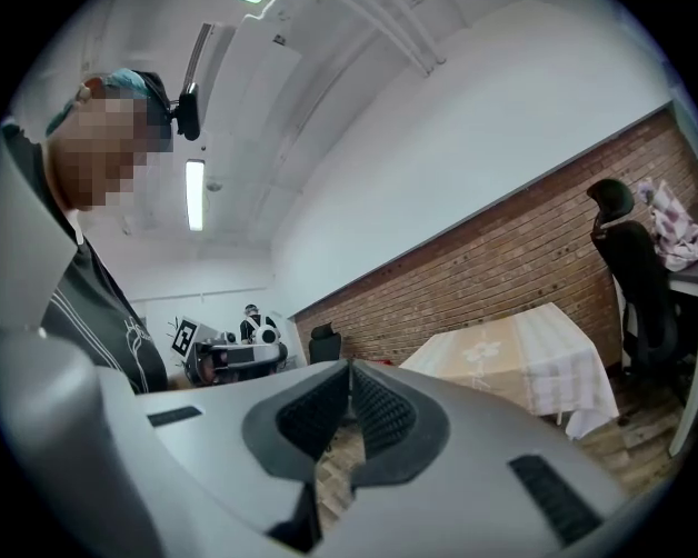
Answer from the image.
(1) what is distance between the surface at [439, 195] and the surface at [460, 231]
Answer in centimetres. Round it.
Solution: About 31 centimetres apart.
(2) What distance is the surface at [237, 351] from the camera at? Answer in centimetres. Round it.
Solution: That's 19 centimetres.
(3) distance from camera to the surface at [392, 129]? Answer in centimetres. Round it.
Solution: The surface at [392, 129] sits about 123 centimetres away.
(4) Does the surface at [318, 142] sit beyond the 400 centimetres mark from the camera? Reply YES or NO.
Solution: NO.
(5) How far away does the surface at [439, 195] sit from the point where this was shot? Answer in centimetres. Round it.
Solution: Maybe 105 centimetres.
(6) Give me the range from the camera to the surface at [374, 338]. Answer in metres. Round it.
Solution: Looks like 1.77 metres.
